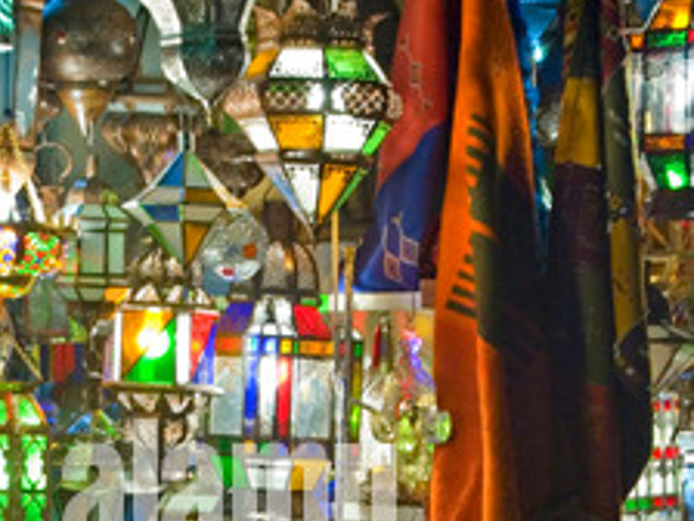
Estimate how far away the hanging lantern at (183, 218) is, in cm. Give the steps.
Edges: (128, 200), (192, 265)
Physical size ≈ 22.9 cm
Apparent size = √((192 − 128)² + (265 − 200)²) = 91 px
Focal length ≈ 2740 px
Depth = focal length × physical size / apparent size = 2740 × 22.9 / 91 = 689.5 cm
